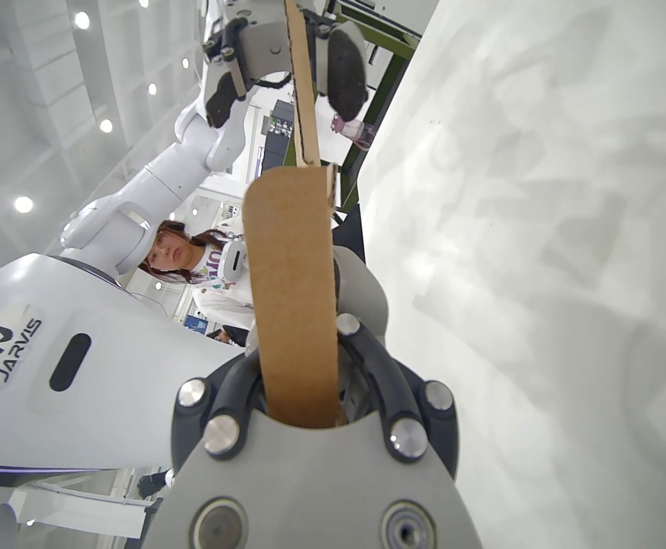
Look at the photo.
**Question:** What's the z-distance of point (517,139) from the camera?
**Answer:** Approx. 20.7 centimeters.

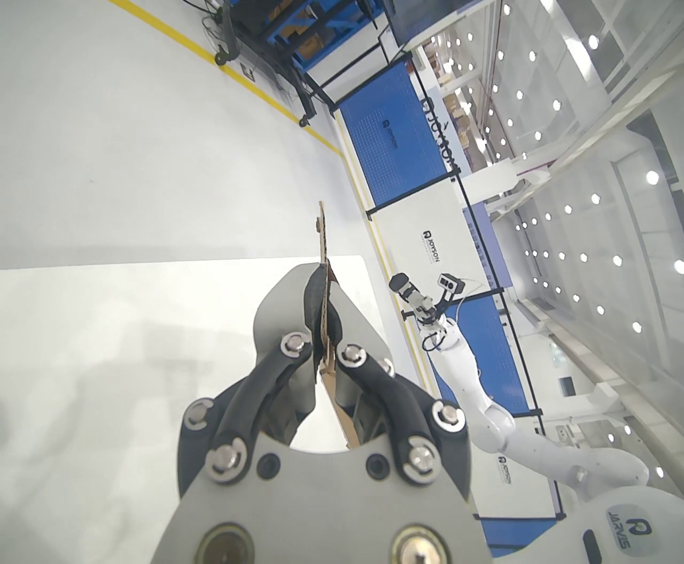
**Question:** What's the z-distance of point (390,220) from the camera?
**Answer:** Approx. 329.9 centimeters.

